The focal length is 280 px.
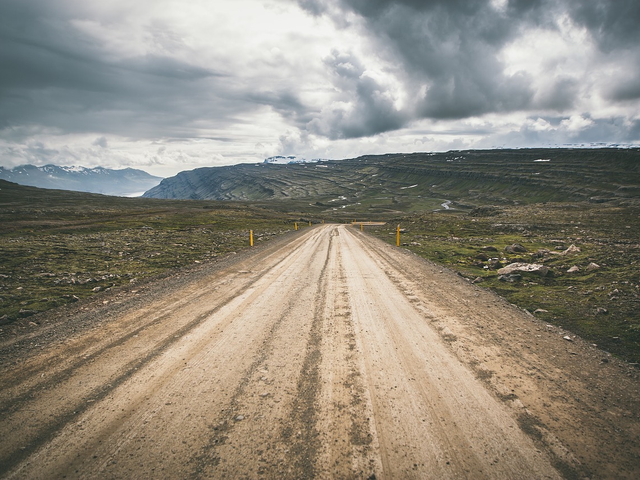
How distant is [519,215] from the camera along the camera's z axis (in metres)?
52.2

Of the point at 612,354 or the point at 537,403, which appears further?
the point at 612,354

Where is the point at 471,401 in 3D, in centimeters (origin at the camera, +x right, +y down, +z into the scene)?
(258, 274, 475)

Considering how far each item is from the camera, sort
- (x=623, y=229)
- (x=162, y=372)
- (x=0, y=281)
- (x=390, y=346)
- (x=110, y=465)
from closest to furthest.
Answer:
(x=110, y=465) < (x=162, y=372) < (x=390, y=346) < (x=0, y=281) < (x=623, y=229)

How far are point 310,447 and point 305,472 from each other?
354mm

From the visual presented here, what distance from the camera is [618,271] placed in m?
11.1

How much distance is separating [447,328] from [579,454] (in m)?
3.83

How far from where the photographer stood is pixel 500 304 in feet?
30.7

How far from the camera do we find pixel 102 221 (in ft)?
148

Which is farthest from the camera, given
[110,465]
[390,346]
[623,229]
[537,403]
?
[623,229]

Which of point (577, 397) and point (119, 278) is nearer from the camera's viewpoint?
point (577, 397)

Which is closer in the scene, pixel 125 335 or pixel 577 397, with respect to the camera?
pixel 577 397

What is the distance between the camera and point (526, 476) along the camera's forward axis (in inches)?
136

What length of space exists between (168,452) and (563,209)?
9019cm

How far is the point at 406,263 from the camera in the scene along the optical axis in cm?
1604

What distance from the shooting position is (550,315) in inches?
329

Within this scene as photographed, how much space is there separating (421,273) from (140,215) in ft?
203

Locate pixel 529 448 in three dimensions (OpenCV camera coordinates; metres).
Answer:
(2.84, 2.83, 3.78)

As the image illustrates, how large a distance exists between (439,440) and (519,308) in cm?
705

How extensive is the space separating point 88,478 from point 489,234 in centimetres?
3486

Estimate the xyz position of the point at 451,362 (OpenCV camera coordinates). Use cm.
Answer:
(276, 258, 591)

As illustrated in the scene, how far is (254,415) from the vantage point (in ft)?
14.6

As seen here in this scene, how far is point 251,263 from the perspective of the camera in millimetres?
16378
